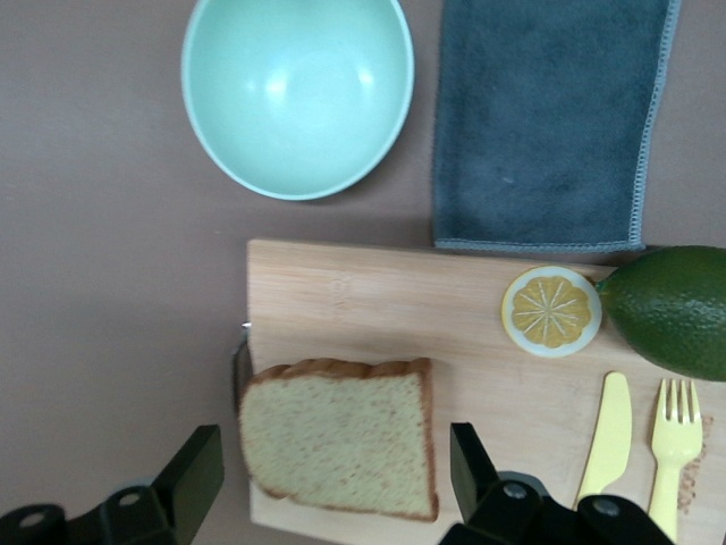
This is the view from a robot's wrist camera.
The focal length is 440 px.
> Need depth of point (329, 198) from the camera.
~30.4 cm
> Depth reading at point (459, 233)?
~27.8 cm
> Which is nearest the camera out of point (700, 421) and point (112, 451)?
Point (700, 421)
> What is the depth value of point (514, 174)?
~26.7 cm
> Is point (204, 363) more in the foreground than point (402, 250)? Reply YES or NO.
NO
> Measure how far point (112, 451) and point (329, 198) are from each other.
~30.9 cm
